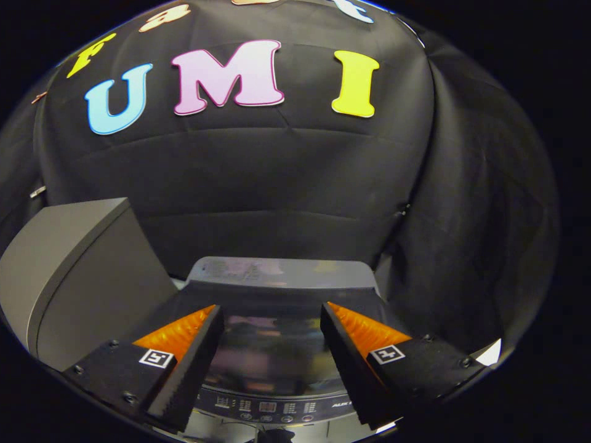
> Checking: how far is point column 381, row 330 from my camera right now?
~97 millimetres
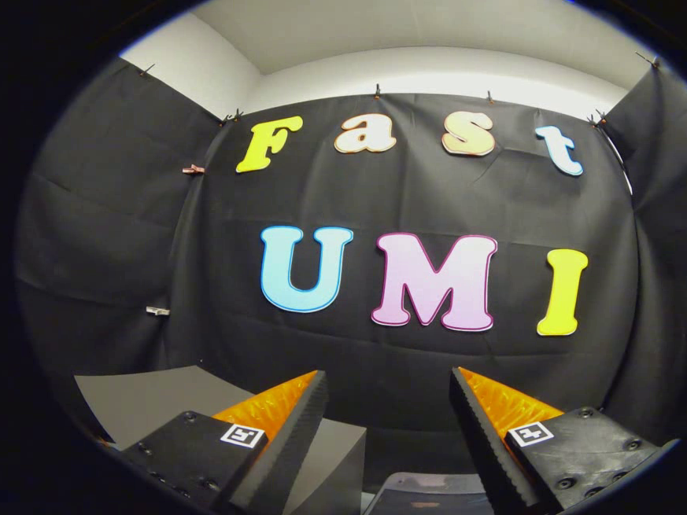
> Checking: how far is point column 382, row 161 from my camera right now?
~878 millimetres
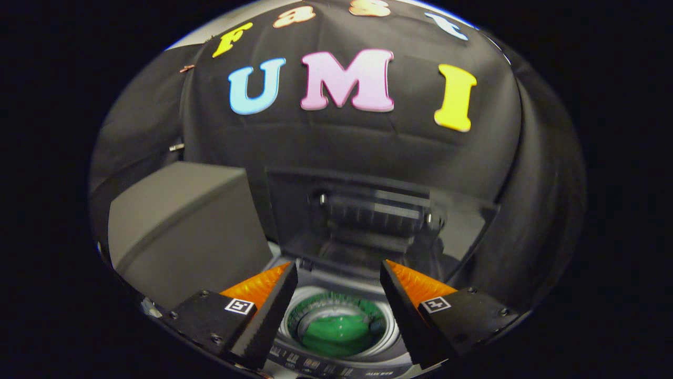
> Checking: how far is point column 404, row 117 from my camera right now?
~624 millimetres
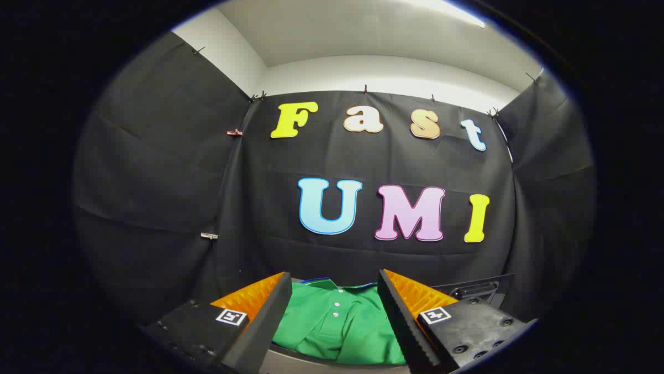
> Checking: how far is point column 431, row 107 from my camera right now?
~1171 millimetres
